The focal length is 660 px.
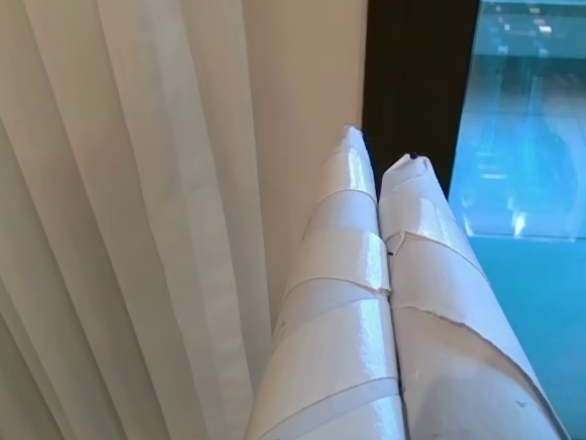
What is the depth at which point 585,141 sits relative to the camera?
81.5 centimetres

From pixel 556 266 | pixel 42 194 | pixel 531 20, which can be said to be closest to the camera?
pixel 42 194

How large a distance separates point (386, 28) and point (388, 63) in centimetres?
3.9

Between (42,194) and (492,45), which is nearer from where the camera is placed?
(42,194)

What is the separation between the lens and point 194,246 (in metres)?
0.571

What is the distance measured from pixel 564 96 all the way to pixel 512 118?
6.4 centimetres

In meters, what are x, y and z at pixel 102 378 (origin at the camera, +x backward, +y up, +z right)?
(-0.669, -0.162, -0.193)

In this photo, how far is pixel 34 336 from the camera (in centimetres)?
58.9

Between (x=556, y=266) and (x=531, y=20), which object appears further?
(x=556, y=266)

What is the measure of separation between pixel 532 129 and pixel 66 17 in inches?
23.15

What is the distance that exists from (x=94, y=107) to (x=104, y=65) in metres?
0.034

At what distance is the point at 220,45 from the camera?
49.9 centimetres

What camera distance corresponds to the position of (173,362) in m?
0.673

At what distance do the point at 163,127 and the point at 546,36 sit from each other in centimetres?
46.2

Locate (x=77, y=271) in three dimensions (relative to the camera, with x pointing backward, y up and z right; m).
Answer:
(-0.566, -0.045, -0.184)

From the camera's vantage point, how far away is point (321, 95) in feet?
2.005

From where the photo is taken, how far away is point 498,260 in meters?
0.972

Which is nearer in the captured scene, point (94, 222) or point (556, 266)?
point (94, 222)

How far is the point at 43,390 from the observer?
64.3 cm

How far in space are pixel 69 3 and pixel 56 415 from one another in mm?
437

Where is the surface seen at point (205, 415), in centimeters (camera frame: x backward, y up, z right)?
(-74.6, -22.3, -9.9)

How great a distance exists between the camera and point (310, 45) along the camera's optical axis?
0.579 metres

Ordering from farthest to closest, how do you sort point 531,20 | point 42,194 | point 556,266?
point 556,266
point 531,20
point 42,194
